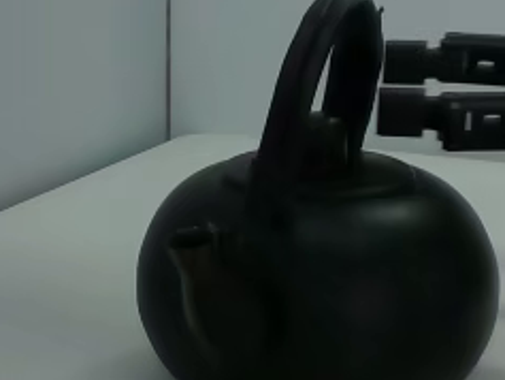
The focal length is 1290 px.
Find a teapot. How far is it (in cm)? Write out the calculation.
Position in the image: (318, 274)
Edges: (233, 160), (483, 349)
Span in the image = sqrt((483 - 233)**2 + (349 - 160)**2) = 313 px
Physical span ~ 11.2 cm
Distance from the camera = focal length * physical span / span in the image = 1290 * 11.2 / 313 = 46.2 cm
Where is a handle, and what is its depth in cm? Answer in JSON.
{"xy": [344, 26], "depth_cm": 46.5}
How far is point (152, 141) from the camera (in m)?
0.951
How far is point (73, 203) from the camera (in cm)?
79.1
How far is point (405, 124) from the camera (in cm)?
49.8
